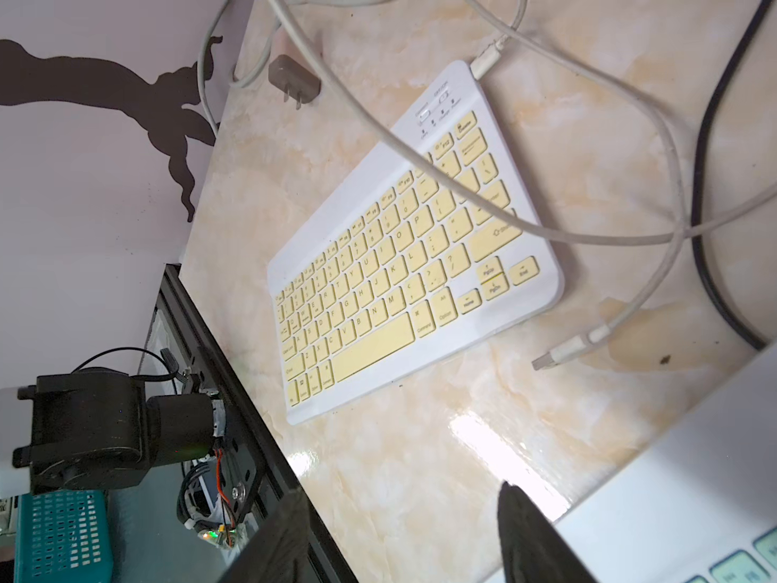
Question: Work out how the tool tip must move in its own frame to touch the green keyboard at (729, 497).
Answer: right: 11.5 cm, then down: 2.4 cm, then forward: 2.3 cm

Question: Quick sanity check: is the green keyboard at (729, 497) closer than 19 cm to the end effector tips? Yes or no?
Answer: yes

